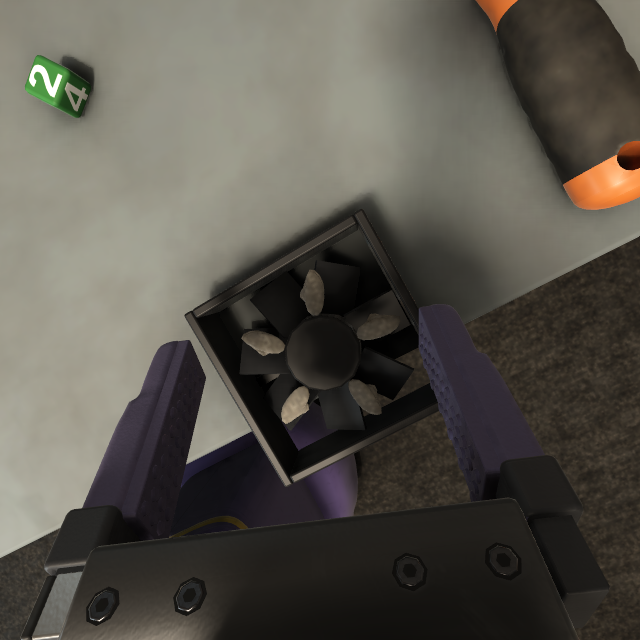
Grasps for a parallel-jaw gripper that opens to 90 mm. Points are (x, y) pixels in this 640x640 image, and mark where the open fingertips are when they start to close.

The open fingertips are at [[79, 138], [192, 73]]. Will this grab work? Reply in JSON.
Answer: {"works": false, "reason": "slips"}

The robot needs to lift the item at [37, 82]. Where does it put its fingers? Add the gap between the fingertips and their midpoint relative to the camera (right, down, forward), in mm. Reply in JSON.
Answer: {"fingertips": [[14, 123], [126, 67]], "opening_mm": 57, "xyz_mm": [-107, -96, 180]}

